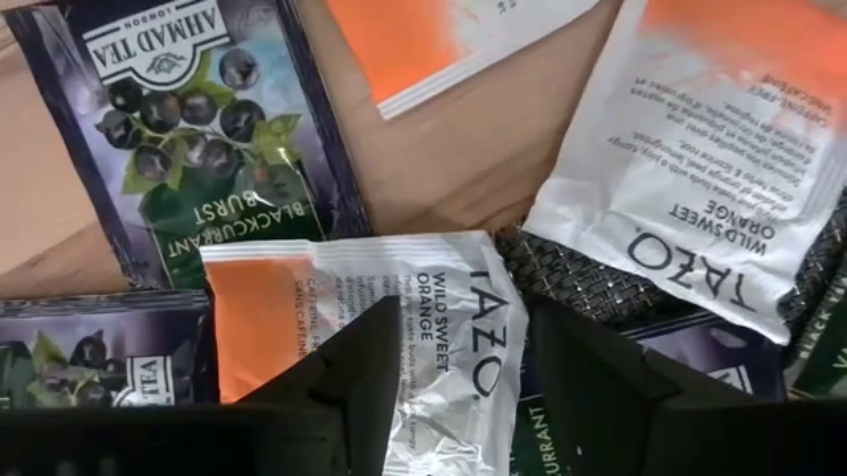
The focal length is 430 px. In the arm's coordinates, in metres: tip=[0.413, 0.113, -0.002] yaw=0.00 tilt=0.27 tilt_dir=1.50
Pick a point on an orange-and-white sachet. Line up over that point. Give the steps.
Orange-and-white sachet: pixel (457, 344)
Going straight down, the gripper lands at: (471, 311)
Error right in the picture ≈ -0.004 m
Error up in the picture ≈ -0.006 m
Picture right, in the arm's axes = (cos(yaw), sin(yaw)) = (cos(0.00), sin(0.00)) = (1.000, 0.000)
Picture up, in the arm's axes = (-sin(yaw), cos(yaw)) = (0.000, 1.000)
Move = error right · picture right + error up · picture up = -0.004 · (1.000, 0.000) + (-0.006) · (0.000, 1.000) = (-0.004, -0.006) m
New position = tip + move = (0.413, 0.113) + (-0.004, -0.006) = (0.409, 0.107) m
Distance to move = √((-0.004)² + (-0.006)²) = 0.007 m
Lined up before the move (within 0.02 m)? 0.007 < 0.02, so yes
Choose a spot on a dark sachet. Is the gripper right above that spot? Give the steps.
Dark sachet: pixel (185, 132)
Going straight down, the gripper lands at: (471, 311)
Error right in the picture ≈ -0.070 m
Error up in the picture ≈ 0.044 m
Picture right, in the arm's axes = (cos(yaw), sin(yaw)) = (cos(0.00), sin(0.00)) = (1.000, 0.000)
Picture up, in the arm's axes = (-sin(yaw), cos(yaw)) = (0.000, 1.000)
Move = error right · picture right + error up · picture up = -0.070 · (1.000, 0.000) + 0.044 · (0.000, 1.000) = (-0.070, 0.044) m
New position = tip + move = (0.413, 0.113) + (-0.070, 0.044) = (0.343, 0.157) m
Distance to move = √((-0.070)² + 0.044²) = 0.083 m
Lined up (within 0.02 m)? 0.083 ≥ 0.02, so no
